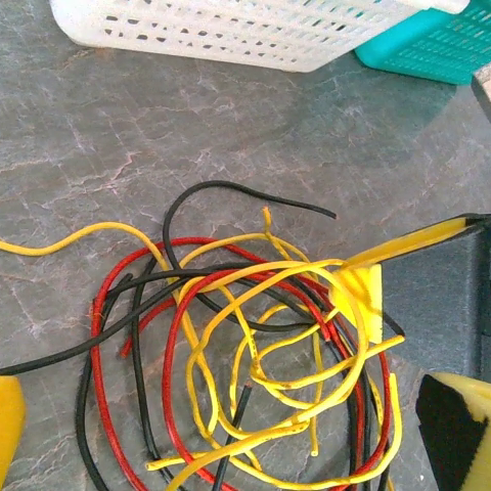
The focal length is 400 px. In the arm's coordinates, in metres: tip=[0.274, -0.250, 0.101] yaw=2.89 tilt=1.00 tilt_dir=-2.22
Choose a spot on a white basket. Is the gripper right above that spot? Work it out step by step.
White basket: pixel (284, 35)
Going straight down, the gripper lands at: (113, 411)
Gap right in the picture ≈ 0.071 m
Gap up in the picture ≈ 0.210 m
Picture right, in the arm's axes = (cos(yaw), sin(yaw)) = (cos(2.89), sin(2.89)) = (-0.969, 0.249)
Picture up, in the arm's axes = (-sin(yaw), cos(yaw)) = (-0.249, -0.969)
Move = gap right × picture right + gap up × picture up = 0.071 × (-0.969, 0.249) + 0.210 × (-0.249, -0.969) = (-0.121, -0.186) m
Target = tip + move = (0.274, -0.250) + (-0.121, -0.186) = (0.153, -0.436) m
Length of the move = √((-0.121)² + (-0.186)²) = 0.222 m
Lined up (within 0.02 m)? 0.222 ≥ 0.02, so no
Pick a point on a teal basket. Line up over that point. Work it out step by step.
Teal basket: pixel (441, 46)
Going straight down, the gripper lands at: (113, 411)
Gap right in the picture ≈ 0.238 m
Gap up in the picture ≈ 0.288 m
Picture right, in the arm's axes = (cos(yaw), sin(yaw)) = (cos(2.89), sin(2.89)) = (-0.969, 0.249)
Picture up, in the arm's axes = (-sin(yaw), cos(yaw)) = (-0.249, -0.969)
Move = gap right × picture right + gap up × picture up = 0.238 × (-0.969, 0.249) + 0.288 × (-0.249, -0.969) = (-0.302, -0.220) m
Target = tip + move = (0.274, -0.250) + (-0.302, -0.220) = (-0.028, -0.470) m
Length of the move = √((-0.302)² + (-0.220)²) = 0.374 m
Already lined up (within 0.02 m)? 0.374 ≥ 0.02, so no
